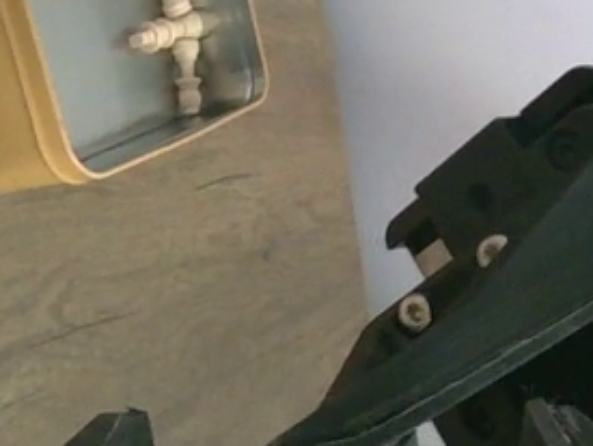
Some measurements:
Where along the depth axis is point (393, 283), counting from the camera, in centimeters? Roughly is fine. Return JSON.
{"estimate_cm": 78}
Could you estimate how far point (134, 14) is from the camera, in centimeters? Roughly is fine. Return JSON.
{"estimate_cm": 47}
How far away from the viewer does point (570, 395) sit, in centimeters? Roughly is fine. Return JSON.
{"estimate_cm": 15}
